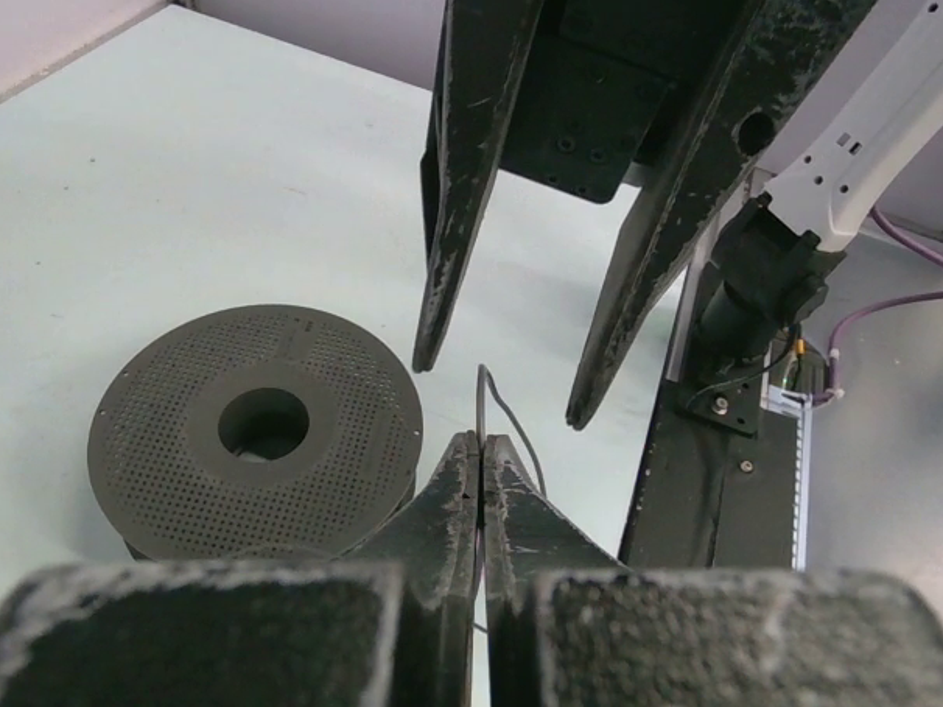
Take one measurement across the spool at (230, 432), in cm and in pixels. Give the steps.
True span ≈ 19.6 cm
Edge pixels: (91, 432), (420, 432)
Span in the image = 420 - 91 = 329 px
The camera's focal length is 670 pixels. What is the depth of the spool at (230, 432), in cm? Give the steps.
Depth = focal length × true span / span in the image = 670 × 19.6 / 329 = 39.9 cm
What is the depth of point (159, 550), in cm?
35.7
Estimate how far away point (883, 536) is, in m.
0.51
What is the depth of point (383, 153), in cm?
71.2
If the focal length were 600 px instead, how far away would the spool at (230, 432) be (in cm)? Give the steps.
Depth = focal length × true span / span in the image = 600 × 19.6 / 329 = 35.7 cm
